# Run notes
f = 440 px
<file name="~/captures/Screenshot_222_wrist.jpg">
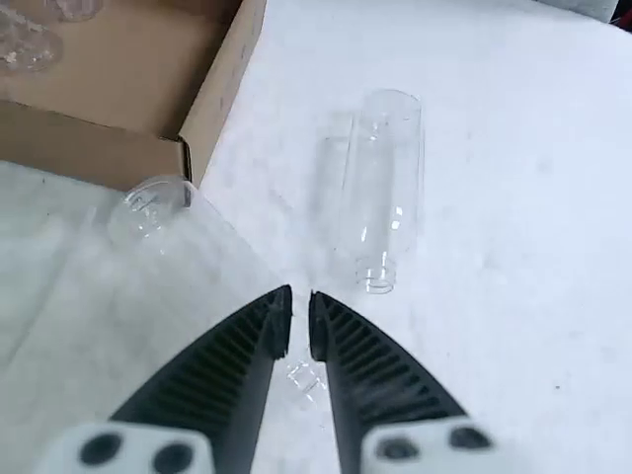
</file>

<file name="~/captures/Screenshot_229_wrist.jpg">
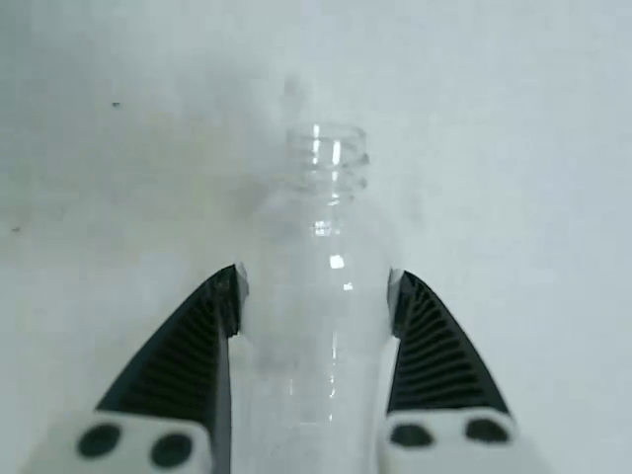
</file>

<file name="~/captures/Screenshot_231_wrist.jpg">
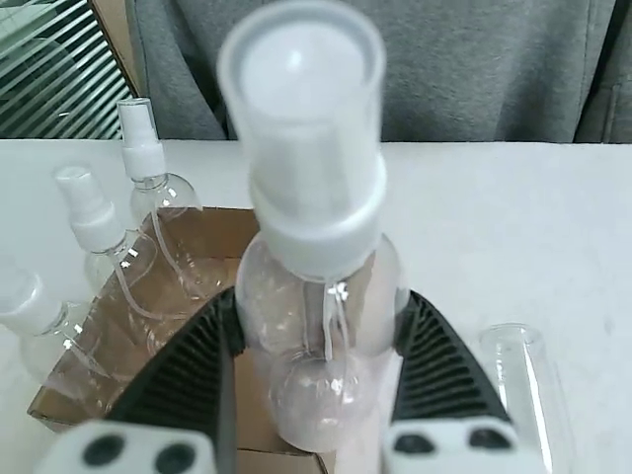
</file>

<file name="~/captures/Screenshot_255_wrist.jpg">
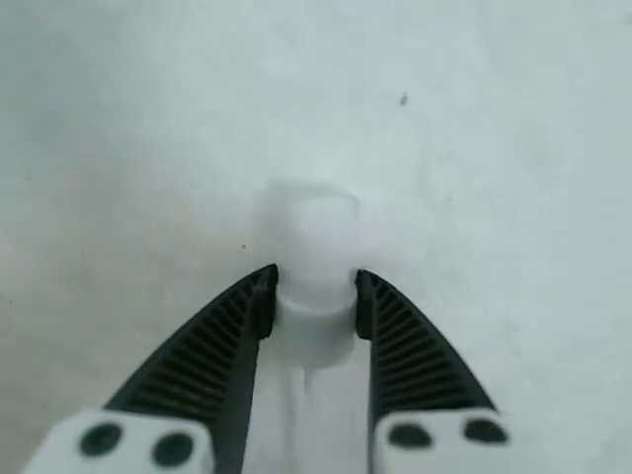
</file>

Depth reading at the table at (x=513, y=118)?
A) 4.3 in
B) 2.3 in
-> A
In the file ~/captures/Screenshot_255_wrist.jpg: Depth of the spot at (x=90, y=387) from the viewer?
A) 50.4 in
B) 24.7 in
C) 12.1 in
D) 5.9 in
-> D
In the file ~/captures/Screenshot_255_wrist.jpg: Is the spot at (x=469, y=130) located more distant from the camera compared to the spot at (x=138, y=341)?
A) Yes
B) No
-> B
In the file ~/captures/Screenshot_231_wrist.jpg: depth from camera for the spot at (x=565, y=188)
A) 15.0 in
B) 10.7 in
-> A
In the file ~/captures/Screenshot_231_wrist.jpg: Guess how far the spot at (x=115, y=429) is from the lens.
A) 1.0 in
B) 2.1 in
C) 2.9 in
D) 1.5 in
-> C
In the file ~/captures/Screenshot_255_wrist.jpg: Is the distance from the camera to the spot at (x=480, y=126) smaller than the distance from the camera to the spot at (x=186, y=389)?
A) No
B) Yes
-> A
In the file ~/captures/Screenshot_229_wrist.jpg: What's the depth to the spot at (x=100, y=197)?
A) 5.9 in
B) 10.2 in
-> A
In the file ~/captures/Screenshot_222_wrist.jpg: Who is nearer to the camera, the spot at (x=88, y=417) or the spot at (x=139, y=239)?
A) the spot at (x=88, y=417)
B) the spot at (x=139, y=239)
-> A
